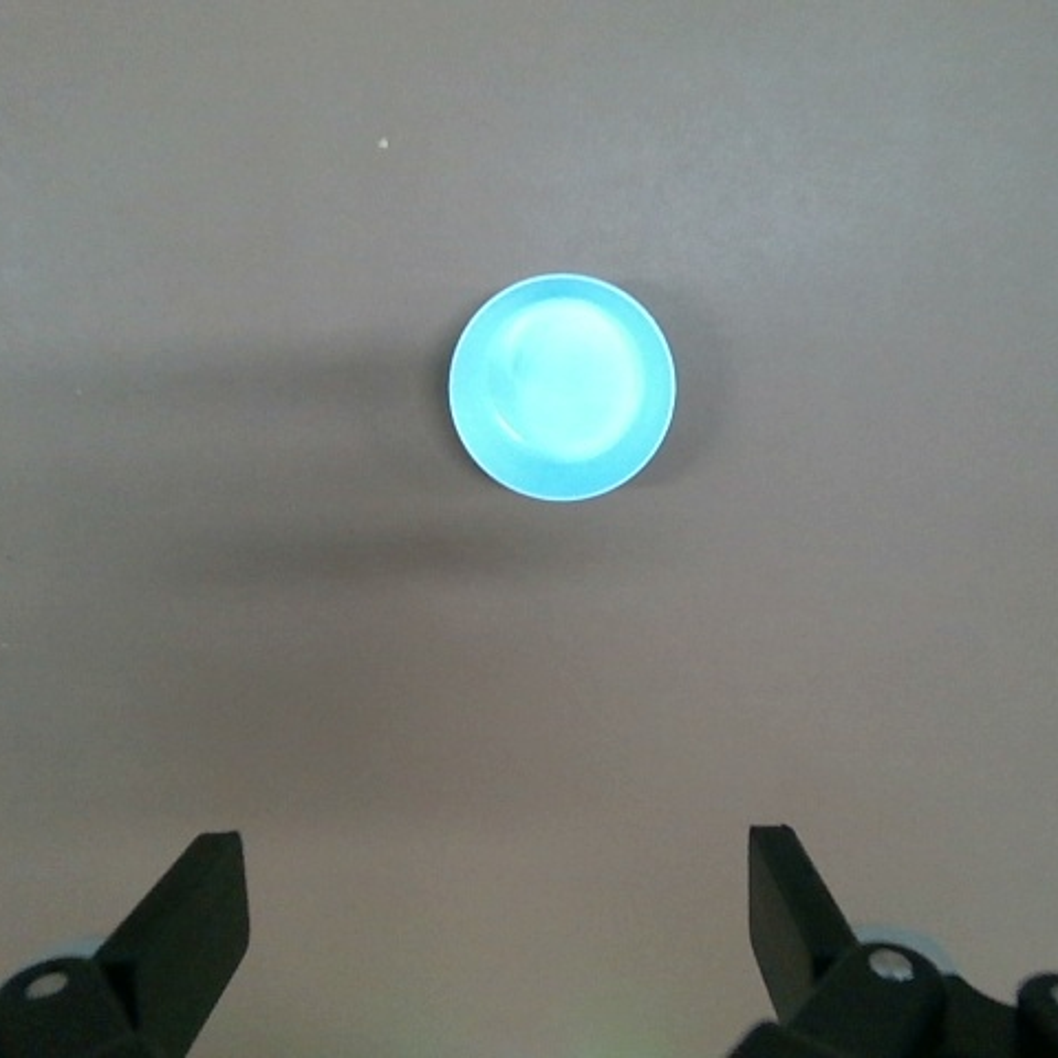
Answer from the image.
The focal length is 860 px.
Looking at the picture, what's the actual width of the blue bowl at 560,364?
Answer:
125 mm
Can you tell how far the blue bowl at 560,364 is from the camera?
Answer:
492 mm
